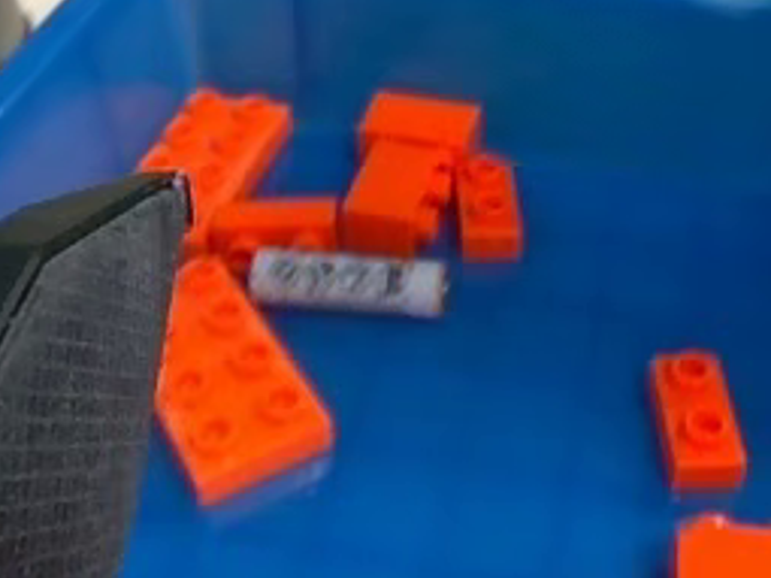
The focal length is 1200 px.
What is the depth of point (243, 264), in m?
0.295
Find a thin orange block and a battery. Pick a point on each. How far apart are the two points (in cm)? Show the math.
Thin orange block: at (240, 419), depth ≈ 25.1 cm
Battery: at (288, 276), depth ≈ 28.3 cm
Offset across the image ≈ 2.6 cm
Depth offset = 28.3 - 25.1 = 3.2 cm
Straight-line distance = sqrt(offset across the image^2 + depth offset^2) = sqrt(2.6^2 + 3.2^2) = 4.1 cm
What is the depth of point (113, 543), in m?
0.081
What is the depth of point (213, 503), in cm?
24.4
